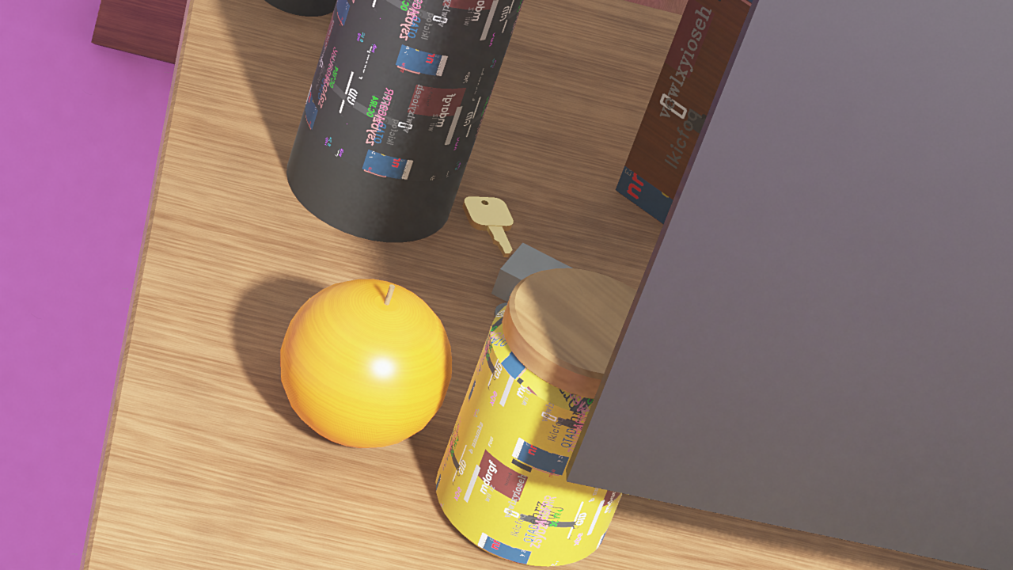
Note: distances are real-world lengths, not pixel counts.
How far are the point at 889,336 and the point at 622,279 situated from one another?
0.34m

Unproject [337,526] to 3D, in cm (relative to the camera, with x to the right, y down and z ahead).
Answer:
(-7.6, 10.9, 140.2)

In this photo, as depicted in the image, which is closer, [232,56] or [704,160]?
[704,160]

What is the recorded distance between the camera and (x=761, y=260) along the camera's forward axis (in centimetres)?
126.0

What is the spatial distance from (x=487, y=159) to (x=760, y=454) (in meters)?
0.39

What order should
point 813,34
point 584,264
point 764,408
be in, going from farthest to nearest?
point 584,264 > point 764,408 > point 813,34

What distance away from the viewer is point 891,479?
4.373 ft

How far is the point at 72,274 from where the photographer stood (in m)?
2.81

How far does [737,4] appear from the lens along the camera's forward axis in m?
1.58

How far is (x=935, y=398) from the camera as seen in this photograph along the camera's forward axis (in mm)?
1306

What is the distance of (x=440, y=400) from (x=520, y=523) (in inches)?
2.91

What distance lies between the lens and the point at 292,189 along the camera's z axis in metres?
1.59

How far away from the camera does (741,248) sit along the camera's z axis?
1256 millimetres

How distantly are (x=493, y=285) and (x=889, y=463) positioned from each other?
0.31 m

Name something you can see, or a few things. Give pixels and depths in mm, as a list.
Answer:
- key [490,219]: 1614 mm

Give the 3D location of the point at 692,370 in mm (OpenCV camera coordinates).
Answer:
(78, 35, 1294)

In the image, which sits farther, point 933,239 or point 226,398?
point 226,398

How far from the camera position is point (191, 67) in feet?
5.42
